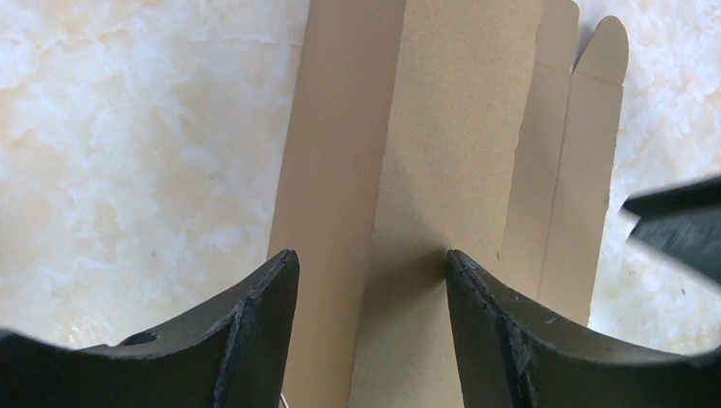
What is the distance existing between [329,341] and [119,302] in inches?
7.50

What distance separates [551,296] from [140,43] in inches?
15.09

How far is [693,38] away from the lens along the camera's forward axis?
422 mm

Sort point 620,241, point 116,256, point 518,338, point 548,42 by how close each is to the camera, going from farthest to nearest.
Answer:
point 620,241, point 548,42, point 116,256, point 518,338

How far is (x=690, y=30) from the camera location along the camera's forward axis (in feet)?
1.381

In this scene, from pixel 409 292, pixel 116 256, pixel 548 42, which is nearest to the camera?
pixel 409 292

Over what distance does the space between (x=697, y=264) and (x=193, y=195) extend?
1.000ft

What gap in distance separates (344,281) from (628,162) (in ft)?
1.232

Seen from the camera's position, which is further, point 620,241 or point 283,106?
point 620,241

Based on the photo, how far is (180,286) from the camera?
0.282 m

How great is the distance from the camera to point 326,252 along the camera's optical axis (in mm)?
169

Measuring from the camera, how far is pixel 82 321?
0.265 m

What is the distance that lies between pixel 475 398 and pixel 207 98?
0.835 ft

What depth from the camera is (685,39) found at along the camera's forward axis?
0.419m

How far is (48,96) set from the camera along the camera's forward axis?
0.845ft

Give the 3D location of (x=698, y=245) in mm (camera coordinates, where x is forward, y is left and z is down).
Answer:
(213, -179, 22)

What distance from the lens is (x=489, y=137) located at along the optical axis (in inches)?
5.79

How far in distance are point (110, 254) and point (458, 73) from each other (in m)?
0.246

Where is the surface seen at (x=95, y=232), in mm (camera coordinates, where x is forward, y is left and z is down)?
(266, 169, 18)

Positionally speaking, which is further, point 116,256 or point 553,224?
point 553,224

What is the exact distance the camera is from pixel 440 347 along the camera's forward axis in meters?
0.146

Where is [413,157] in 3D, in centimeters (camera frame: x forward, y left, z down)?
(13.6, -1.7, -1.5)

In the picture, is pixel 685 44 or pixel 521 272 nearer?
pixel 521 272
